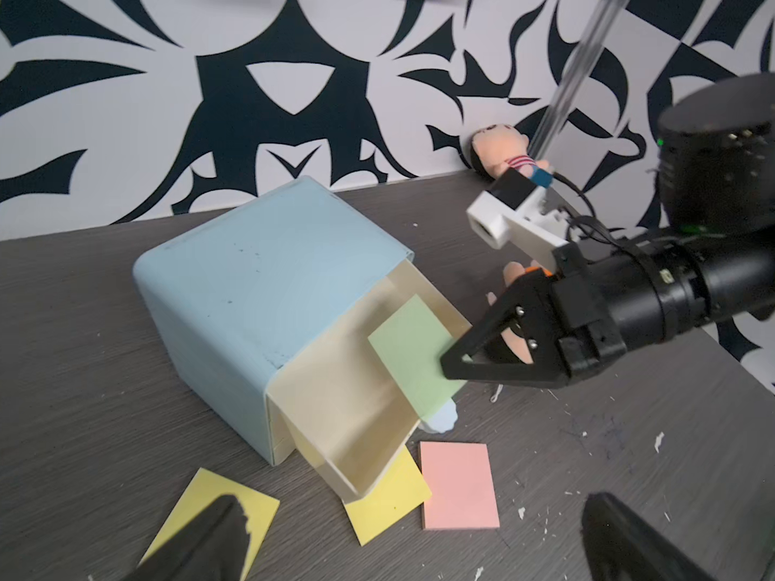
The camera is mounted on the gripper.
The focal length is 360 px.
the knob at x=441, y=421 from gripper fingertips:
6.9 inches
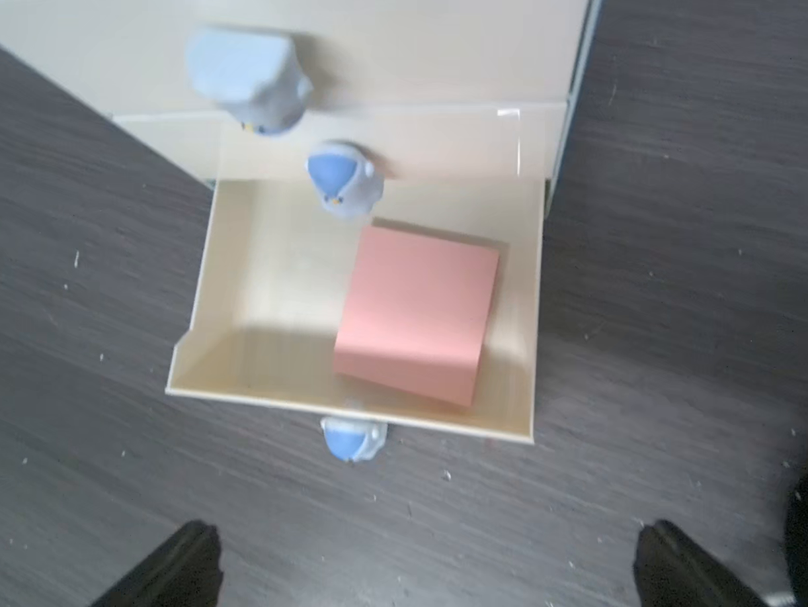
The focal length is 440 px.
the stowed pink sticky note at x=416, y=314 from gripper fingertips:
5.5 inches
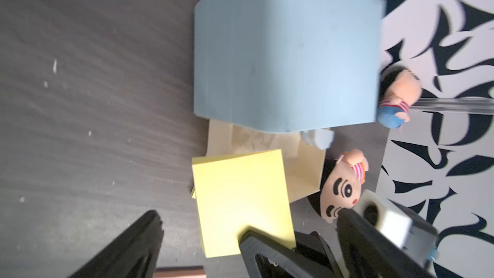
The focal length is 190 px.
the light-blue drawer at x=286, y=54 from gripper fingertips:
3.9 inches
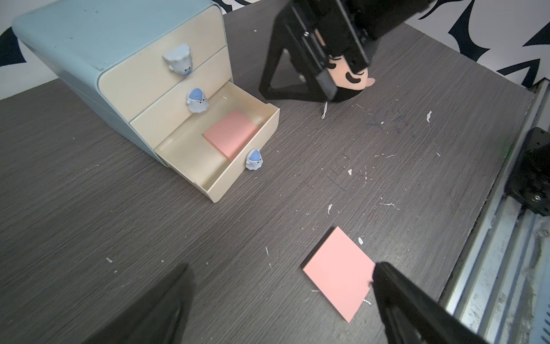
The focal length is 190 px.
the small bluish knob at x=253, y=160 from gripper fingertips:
8.3 inches
